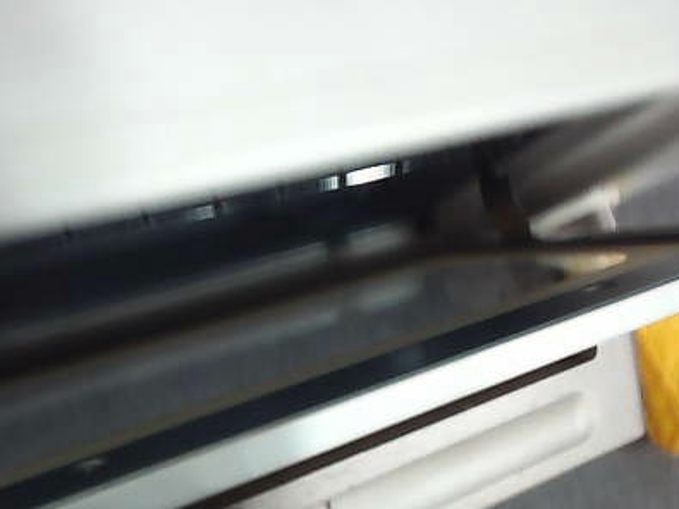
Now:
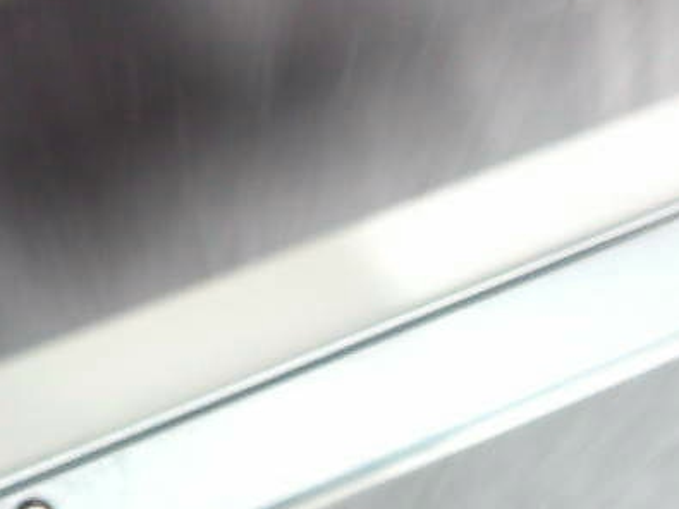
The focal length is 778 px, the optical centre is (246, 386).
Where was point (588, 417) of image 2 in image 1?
out of view
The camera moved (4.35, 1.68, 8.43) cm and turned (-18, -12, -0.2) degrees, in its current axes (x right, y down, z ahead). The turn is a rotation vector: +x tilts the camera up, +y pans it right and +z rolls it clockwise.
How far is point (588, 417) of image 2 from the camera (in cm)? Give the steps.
Match in image 1: out of view, so can't triangulate
Depth ≈ 25.6 cm
